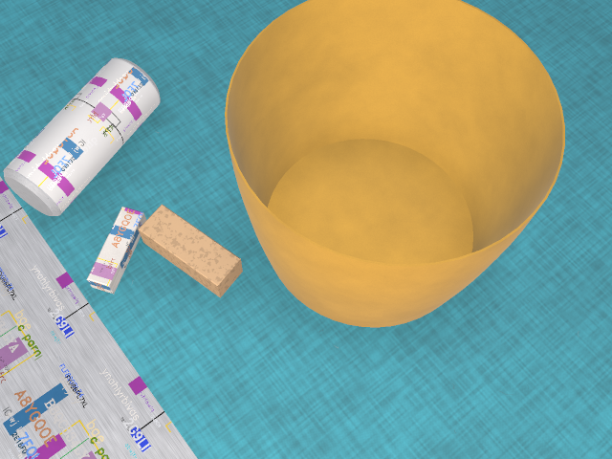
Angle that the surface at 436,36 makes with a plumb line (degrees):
4°
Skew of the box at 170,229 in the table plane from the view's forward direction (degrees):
56°
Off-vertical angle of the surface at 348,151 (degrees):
90°
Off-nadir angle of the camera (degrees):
27°
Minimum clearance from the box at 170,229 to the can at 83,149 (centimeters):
6.0 centimetres
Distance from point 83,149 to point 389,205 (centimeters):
24.4 centimetres
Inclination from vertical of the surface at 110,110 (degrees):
55°
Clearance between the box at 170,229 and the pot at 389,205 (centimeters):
1.8 centimetres
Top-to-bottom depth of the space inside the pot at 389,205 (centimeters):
15.4 centimetres
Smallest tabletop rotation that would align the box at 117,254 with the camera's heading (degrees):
15°
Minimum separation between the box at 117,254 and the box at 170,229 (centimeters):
0.5 centimetres
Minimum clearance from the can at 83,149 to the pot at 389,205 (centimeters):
11.2 centimetres
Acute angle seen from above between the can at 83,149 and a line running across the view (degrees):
58°
